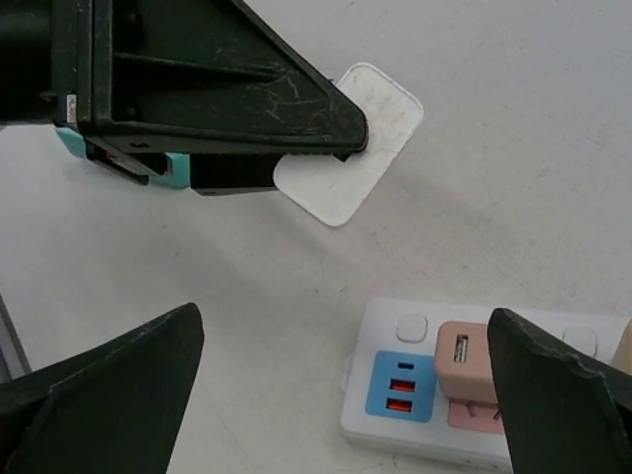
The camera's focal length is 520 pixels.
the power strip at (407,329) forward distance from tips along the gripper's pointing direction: 6.5 cm
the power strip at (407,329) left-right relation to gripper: right
